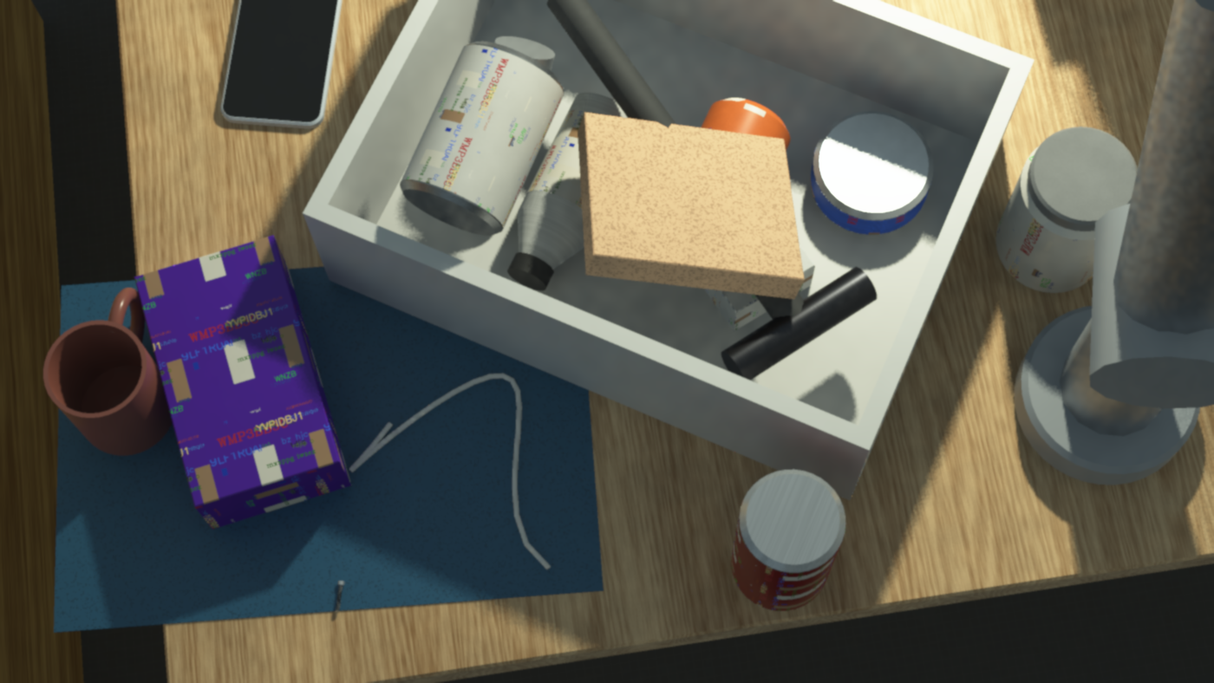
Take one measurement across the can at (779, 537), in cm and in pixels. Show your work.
True size ≈ 6.3 cm
Edge pixels: (737, 524), (835, 556)
Size in pixels = sqrt((835 - 737)^2 + (556 - 524)^2) = 103 px
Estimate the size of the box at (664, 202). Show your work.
True size ≈ 14.6 cm
Edge pixels: (581, 193), (794, 217)
Size in pixels = sqrt((794 - 581)^2 + (217 - 193)^2) = 214 px
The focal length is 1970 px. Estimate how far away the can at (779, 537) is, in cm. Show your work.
Depth = focal length * true size / size in pixels = 1970 * 6.3 / 103 = 120.5 cm
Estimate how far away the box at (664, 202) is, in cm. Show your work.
Depth = focal length * true size / size in pixels = 1970 * 14.6 / 214 = 134.4 cm
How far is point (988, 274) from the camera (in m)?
1.405
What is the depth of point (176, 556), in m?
1.343
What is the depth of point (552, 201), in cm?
136.6
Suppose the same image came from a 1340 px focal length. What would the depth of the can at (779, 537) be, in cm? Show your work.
Depth = focal length * true size / size in pixels = 1340 * 6.3 / 103 = 82.0 cm
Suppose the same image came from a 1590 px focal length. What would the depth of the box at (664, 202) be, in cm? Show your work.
Depth = focal length * true size / size in pixels = 1590 * 14.6 / 214 = 108.5 cm
